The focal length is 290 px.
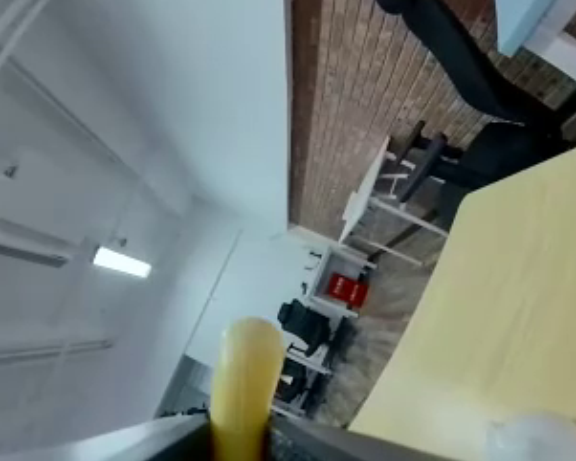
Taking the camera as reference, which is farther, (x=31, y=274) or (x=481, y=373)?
(x=31, y=274)

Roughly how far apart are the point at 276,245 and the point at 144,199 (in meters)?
2.171

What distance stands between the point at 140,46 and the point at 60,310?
10.194 feet

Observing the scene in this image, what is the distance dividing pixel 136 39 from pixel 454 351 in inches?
89.60

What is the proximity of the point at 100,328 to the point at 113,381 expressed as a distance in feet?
3.598

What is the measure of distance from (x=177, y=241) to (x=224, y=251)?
0.871m

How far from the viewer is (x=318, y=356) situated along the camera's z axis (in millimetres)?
4059

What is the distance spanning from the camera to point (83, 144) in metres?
2.323

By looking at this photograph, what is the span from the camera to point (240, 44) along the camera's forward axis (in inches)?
59.43

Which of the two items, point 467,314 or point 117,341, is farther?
point 117,341

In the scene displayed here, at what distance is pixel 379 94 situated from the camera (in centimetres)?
165.5

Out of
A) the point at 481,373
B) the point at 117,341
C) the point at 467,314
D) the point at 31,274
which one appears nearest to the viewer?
the point at 481,373

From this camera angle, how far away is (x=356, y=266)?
14.903 feet

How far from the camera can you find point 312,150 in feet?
8.198

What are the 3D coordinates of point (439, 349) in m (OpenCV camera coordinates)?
(0.222, 0.162, 0.378)

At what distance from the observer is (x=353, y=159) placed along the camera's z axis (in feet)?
7.800

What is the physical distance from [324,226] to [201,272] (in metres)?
2.098

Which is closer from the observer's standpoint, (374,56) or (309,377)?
(374,56)

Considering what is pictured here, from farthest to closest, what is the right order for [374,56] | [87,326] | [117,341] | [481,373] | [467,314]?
[117,341] → [87,326] → [374,56] → [467,314] → [481,373]

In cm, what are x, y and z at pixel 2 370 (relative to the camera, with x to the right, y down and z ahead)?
(-322.8, 151.0, 206.2)

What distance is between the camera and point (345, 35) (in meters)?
1.374

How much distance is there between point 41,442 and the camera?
9.116ft

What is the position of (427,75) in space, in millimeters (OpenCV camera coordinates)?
(726, -801, 1394)
